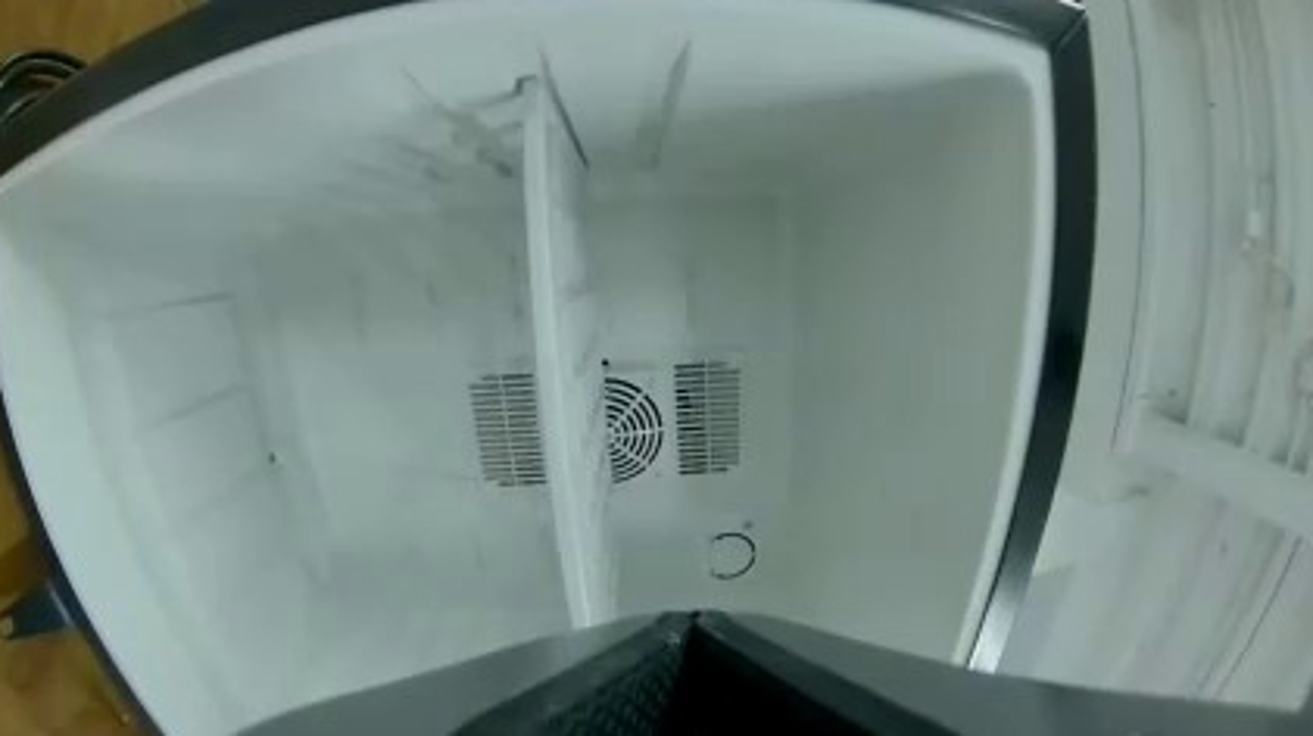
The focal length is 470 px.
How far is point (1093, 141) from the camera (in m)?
0.11
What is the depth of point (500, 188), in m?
0.27
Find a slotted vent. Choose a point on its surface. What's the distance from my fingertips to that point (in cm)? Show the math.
Where the fingertips would meet: at (723, 614), depth ≈ 11.0 cm
Slotted vent: at (703, 388), depth ≈ 33.6 cm
Forward = object depth - fingertip depth = 33.6 - 11.0 = 22.6 cm
Right of the fingertips ≈ 0.1 cm
Down from the fingertips ≈ -6.0 cm
Distance = √(forward² + right² + down²) = √(22.6² + 0.1² + (-6.0)²) = 23.4 cm
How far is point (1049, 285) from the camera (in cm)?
12.7
